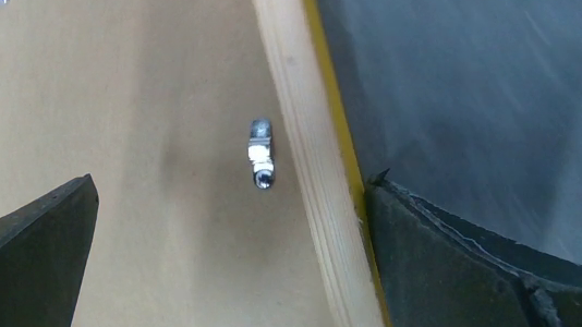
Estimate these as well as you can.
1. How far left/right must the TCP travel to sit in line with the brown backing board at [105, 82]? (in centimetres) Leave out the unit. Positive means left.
5
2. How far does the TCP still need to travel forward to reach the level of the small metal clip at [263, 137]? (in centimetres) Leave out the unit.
2
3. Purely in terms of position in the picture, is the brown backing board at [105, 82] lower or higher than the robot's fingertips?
higher
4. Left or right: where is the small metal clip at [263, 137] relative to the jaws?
right
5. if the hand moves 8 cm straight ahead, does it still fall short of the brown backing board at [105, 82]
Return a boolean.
false
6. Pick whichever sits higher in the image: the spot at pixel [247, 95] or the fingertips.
the spot at pixel [247, 95]
